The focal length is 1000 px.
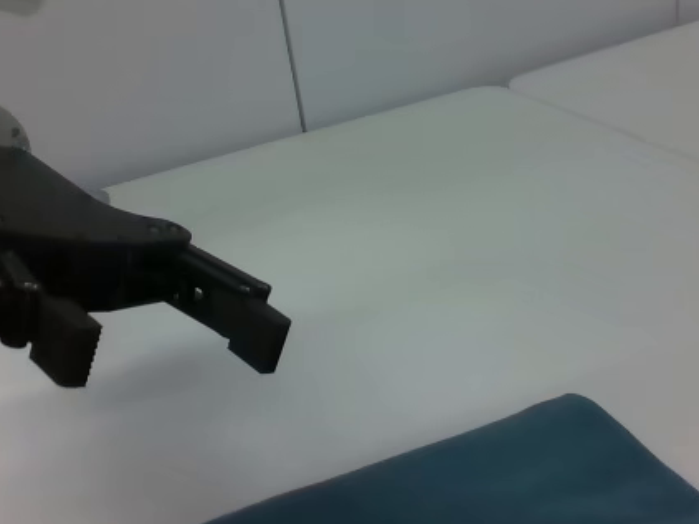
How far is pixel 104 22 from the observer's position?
787 mm

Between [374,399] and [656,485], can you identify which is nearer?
[656,485]

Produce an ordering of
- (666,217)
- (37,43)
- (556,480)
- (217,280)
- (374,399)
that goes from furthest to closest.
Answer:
(37,43) > (666,217) > (374,399) > (556,480) > (217,280)

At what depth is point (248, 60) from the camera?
84.2 centimetres

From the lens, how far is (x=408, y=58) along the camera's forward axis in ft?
2.937

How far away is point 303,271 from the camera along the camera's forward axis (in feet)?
2.035

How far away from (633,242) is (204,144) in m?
0.410

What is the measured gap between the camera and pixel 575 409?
1.443 feet

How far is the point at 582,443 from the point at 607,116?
41.6 cm

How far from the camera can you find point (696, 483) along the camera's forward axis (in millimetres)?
391

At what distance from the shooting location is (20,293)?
29.0 cm

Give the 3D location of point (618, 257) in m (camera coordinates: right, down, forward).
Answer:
(0.150, -0.003, 0.566)

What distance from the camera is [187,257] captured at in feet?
1.138

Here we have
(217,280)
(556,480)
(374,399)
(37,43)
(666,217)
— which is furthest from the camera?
(37,43)

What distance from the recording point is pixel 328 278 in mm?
605

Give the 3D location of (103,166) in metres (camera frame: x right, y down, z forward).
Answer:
(-0.207, -0.080, 0.833)

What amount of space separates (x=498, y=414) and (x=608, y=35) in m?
0.614

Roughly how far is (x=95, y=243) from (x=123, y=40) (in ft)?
1.689

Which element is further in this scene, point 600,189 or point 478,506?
point 600,189

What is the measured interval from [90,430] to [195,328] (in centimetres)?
10.0

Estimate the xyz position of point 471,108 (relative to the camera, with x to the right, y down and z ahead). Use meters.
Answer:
(0.104, -0.131, 0.852)

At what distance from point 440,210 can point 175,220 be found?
199 mm
